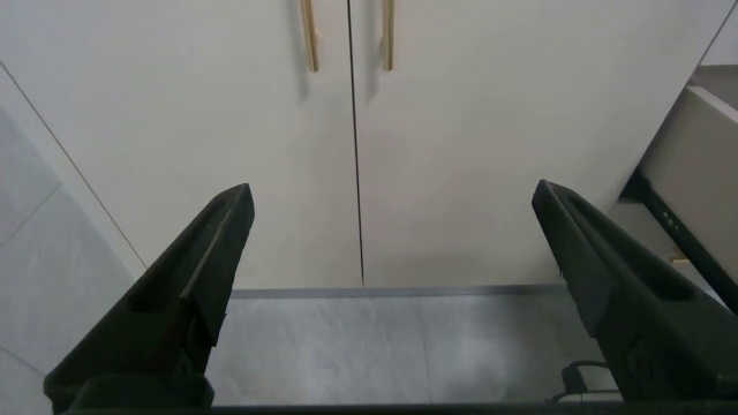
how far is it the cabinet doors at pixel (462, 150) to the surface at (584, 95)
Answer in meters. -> Around 0.17 meters.
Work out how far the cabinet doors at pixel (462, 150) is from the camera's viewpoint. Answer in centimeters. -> Roughly 54 centimeters.
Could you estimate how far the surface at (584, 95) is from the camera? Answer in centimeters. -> Roughly 48 centimeters.
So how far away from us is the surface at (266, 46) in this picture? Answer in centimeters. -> The camera is 43 centimeters from the surface at (266, 46).
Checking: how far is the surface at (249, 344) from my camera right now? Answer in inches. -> Roughly 33 inches from the viewpoint.
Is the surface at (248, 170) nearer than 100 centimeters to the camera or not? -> Yes
